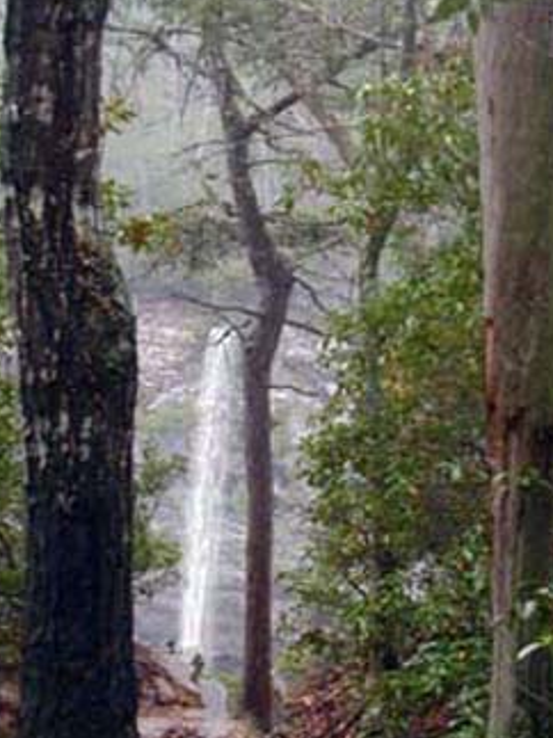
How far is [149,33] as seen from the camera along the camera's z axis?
12195mm

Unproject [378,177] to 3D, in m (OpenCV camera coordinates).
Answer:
(0.64, -1.21, 8.44)

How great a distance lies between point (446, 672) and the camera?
6537 mm

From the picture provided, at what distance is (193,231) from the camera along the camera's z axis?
14108 mm

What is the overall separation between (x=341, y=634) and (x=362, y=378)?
2.50 meters

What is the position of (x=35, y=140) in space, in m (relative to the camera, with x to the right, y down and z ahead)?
(-0.76, -0.72, 4.28)

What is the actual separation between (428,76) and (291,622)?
5.82 m

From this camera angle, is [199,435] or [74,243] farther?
[199,435]

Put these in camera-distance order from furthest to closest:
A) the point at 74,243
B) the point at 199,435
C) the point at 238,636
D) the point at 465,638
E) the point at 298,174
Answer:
1. the point at 199,435
2. the point at 238,636
3. the point at 298,174
4. the point at 465,638
5. the point at 74,243

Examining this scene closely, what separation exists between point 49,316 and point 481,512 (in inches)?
164

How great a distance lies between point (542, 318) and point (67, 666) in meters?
2.04

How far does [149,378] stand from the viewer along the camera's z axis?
33792 mm

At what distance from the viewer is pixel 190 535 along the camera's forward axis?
28687 millimetres

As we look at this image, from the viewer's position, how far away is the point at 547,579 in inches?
188

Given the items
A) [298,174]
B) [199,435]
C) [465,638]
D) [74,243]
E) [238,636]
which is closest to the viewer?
[74,243]

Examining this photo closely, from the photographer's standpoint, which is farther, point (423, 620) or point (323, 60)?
point (323, 60)

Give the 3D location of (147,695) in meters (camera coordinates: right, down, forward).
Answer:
(-1.31, 3.33, 13.90)

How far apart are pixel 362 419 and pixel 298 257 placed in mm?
6149

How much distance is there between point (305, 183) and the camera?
12102 mm

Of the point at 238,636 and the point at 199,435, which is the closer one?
the point at 238,636

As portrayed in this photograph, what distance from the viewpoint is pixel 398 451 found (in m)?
8.37

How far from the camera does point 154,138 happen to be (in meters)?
40.6

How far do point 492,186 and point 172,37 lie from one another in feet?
31.3
